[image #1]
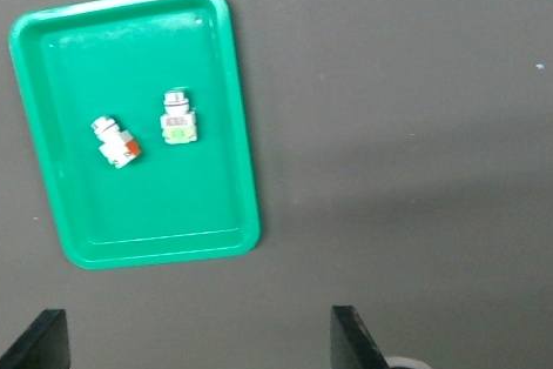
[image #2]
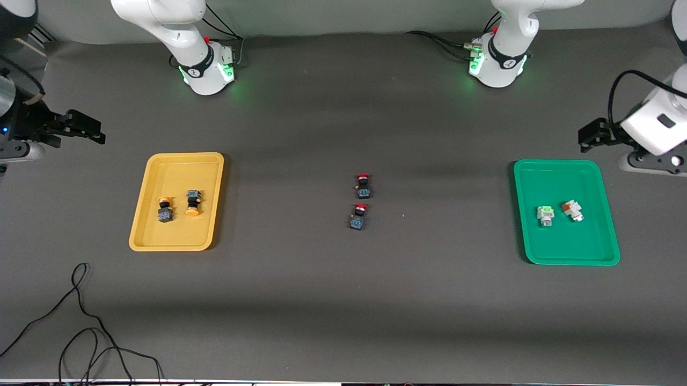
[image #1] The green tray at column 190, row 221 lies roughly 0.446m from the fingertips.
